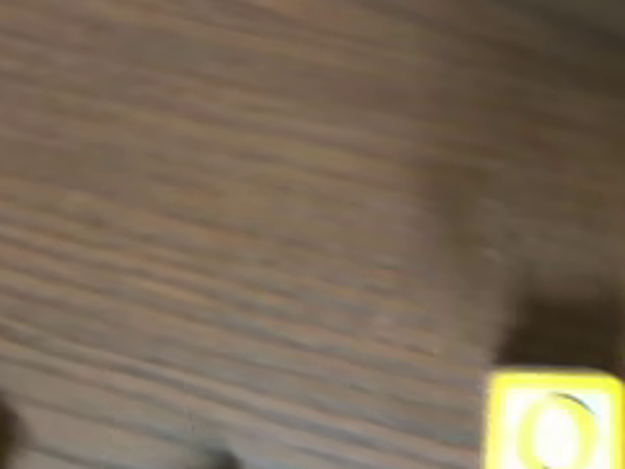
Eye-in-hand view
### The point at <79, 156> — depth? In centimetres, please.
23.5 cm.

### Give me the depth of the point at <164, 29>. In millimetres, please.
235 mm.

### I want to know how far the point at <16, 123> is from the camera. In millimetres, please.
239 mm.

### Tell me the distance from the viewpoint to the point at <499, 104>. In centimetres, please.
21.9 cm.

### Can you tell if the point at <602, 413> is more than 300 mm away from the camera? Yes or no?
No.

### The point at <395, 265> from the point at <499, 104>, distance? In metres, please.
0.050 m.

